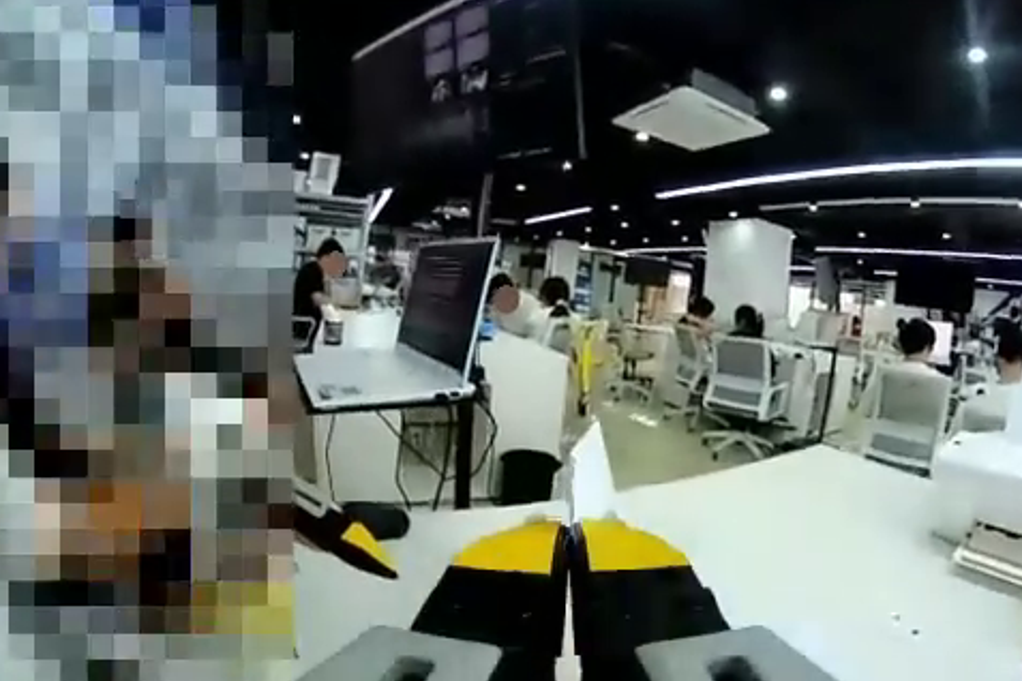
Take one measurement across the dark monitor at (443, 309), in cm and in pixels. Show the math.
Real span ~ 21.6 cm
Edge pixels: (432, 357), (459, 242)
Span in pixels = sqrt((459 - 432)**2 + (357 - 242)**2) = 118 px
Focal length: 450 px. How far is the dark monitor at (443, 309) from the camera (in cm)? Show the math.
Distance = focal length * real span / span in pixels = 450 * 21.6 / 118 = 82.4 cm
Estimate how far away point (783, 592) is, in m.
0.415
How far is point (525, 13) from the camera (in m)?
0.602
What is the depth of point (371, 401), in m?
0.601
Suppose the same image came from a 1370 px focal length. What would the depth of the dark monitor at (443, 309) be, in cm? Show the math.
Distance = focal length * real span / span in pixels = 1370 * 21.6 / 118 = 250.8 cm
